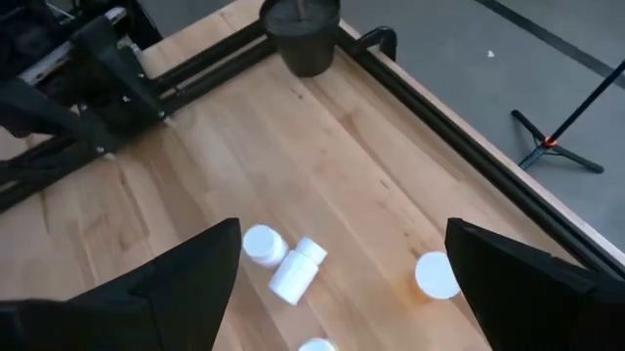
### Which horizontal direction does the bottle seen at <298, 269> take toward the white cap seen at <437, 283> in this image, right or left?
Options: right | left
right

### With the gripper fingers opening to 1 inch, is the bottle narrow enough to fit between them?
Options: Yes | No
No

